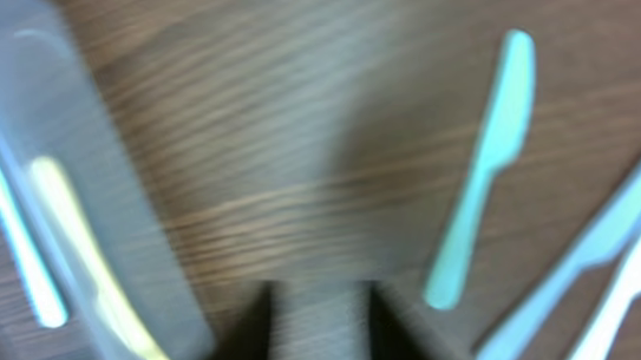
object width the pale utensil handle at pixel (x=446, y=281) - 1.9 cm
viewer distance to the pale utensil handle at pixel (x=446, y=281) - 24.9 cm
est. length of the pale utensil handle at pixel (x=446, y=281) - 9.7 cm
